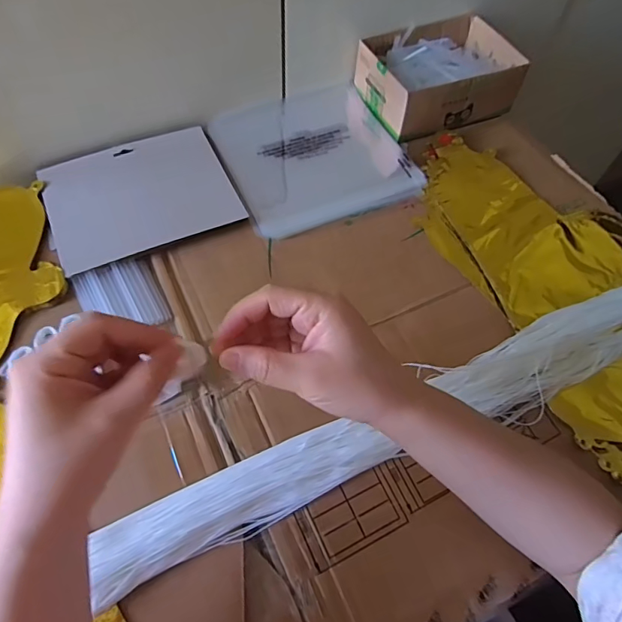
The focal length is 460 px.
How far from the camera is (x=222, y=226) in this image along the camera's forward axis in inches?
20.09

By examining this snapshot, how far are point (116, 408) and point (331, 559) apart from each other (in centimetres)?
23.5

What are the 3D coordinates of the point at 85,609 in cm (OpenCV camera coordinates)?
(-12.4, 16.4, 25.3)

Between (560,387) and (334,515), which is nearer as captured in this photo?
(334,515)

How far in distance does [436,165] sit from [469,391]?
30.2 cm

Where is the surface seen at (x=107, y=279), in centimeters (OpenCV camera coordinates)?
(-20.6, -3.2, 46.7)

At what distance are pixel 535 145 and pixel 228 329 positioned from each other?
0.545 m

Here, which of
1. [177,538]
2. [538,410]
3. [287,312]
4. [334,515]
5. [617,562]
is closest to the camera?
[287,312]

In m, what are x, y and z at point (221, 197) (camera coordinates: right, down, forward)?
(-0.101, -0.129, 0.522)

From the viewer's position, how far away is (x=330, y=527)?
1.223ft

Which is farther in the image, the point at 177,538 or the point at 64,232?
the point at 64,232

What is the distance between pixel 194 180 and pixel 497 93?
40.6cm

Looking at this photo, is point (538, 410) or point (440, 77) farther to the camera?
point (440, 77)

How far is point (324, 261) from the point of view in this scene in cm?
50.0

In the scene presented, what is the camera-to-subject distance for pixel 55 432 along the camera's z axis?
0.213 metres

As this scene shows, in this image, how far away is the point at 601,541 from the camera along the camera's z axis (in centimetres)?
30.8

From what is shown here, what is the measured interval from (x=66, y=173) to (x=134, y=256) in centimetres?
14.2

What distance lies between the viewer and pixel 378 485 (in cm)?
38.9

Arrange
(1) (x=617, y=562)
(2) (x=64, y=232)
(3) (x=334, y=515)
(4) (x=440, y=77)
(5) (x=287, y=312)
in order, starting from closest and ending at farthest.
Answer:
(5) (x=287, y=312) < (1) (x=617, y=562) < (3) (x=334, y=515) < (2) (x=64, y=232) < (4) (x=440, y=77)

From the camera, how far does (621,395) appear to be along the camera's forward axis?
446 mm

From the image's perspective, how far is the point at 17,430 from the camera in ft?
0.691

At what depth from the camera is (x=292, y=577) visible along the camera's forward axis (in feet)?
1.163

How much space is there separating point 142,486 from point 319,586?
0.161 metres
